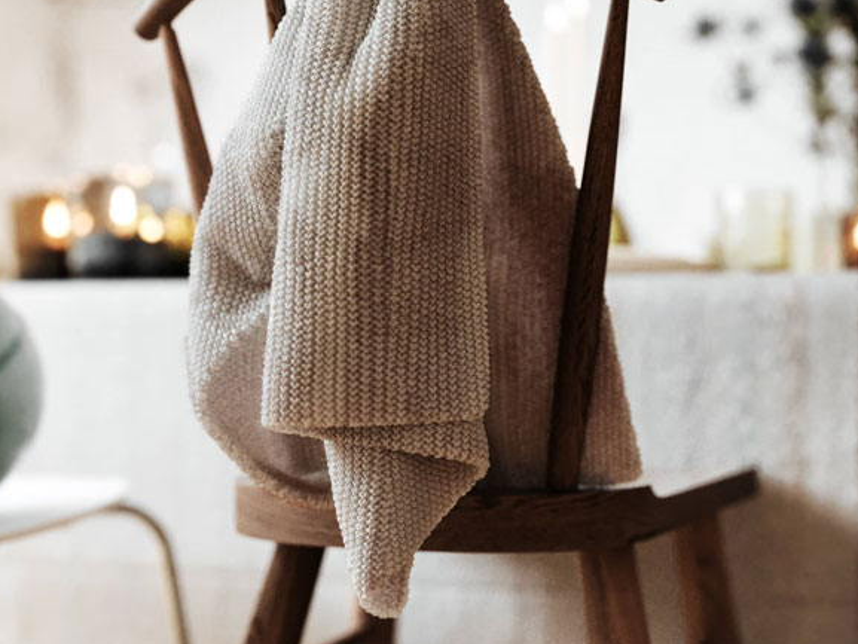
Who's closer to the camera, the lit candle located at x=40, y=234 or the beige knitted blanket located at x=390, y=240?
beige knitted blanket
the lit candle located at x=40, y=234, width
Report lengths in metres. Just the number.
0.07
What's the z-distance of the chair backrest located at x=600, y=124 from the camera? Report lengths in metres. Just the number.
1.71
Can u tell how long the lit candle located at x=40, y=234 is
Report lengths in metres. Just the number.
0.11
